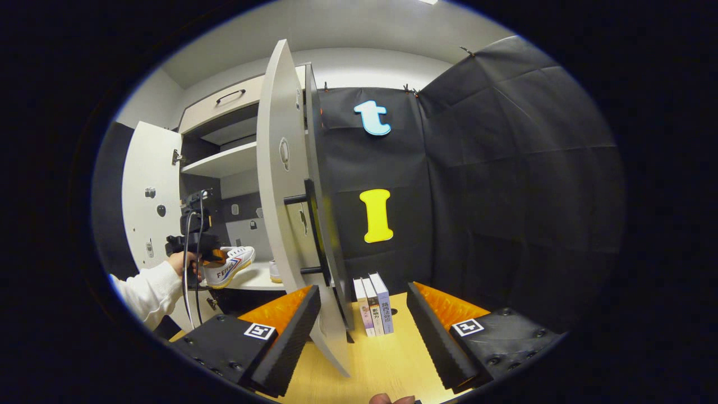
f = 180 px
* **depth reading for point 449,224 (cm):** 93
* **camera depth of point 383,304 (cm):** 51
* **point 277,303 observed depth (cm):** 10
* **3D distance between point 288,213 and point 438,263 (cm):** 109
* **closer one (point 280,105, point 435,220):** point 280,105
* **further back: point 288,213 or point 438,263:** point 438,263
